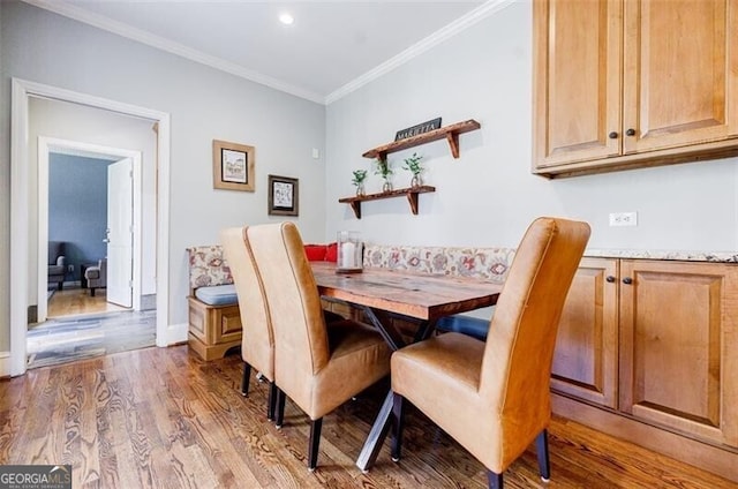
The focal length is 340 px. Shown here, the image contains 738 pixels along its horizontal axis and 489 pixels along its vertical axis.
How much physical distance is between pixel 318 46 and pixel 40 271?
154 inches

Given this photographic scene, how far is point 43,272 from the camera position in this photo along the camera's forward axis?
150 inches

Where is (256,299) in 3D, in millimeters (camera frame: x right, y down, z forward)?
(-574, 280, 1731)

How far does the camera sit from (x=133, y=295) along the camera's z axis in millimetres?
4340

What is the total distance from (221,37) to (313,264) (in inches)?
80.9

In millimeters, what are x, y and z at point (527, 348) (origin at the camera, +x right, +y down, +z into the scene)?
(474, 312, 1013)

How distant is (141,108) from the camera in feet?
9.27

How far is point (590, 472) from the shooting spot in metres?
1.38

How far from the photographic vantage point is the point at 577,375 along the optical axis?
174 cm

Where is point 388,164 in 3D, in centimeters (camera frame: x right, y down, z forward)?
(19, -78, 330)

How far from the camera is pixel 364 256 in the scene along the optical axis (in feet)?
10.8

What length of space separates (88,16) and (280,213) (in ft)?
7.03

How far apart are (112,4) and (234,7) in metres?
0.88

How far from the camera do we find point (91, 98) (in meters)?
2.61

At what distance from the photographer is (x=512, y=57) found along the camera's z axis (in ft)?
7.68

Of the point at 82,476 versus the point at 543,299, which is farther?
the point at 82,476

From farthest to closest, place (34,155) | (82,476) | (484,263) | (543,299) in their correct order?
(34,155) → (484,263) → (82,476) → (543,299)

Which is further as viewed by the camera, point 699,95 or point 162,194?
point 162,194

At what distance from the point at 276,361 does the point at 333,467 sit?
0.53m

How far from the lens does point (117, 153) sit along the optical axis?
4281 millimetres

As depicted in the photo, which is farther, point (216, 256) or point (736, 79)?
point (216, 256)

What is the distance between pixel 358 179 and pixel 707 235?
2.65 m

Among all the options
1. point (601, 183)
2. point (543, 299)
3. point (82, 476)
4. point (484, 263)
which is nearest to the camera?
point (543, 299)
